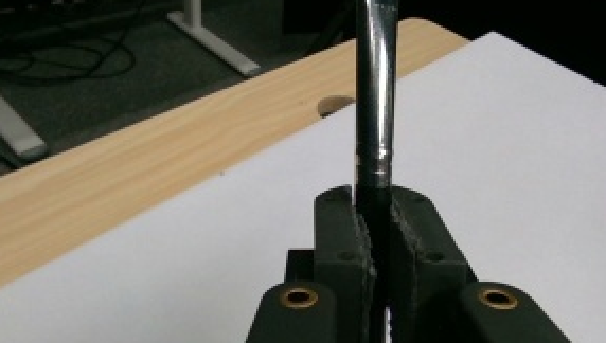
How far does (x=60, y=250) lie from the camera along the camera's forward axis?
0.878ft

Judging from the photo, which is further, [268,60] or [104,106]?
[268,60]

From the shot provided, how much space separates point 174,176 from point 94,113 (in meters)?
1.246

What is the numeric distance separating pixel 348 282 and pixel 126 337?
0.575 feet

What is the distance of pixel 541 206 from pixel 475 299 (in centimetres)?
29.3

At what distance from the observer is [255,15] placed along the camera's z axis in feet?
6.812

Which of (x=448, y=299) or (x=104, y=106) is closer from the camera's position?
(x=448, y=299)

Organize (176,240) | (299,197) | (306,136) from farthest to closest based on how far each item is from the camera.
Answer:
(306,136) → (299,197) → (176,240)

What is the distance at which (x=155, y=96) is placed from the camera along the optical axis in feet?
5.033

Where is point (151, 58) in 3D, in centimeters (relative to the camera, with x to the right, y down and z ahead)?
(-54.1, -40.6, 169.8)

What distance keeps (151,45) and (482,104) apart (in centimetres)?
158.2

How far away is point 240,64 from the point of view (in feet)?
5.595

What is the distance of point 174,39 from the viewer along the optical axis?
1823mm

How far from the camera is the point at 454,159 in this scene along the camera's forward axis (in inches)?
13.81

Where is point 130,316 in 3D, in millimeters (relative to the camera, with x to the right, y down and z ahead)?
(-84, 71, 225)

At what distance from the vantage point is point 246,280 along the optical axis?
24.7 cm

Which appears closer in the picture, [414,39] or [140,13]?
[414,39]

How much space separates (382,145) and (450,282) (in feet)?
0.106

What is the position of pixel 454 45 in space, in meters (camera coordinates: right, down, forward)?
(0.181, -0.150, 0.544)

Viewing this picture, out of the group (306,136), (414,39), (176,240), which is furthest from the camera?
(414,39)

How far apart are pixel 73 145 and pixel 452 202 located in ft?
4.114

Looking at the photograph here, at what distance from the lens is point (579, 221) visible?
317 mm

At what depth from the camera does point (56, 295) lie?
22.9 centimetres
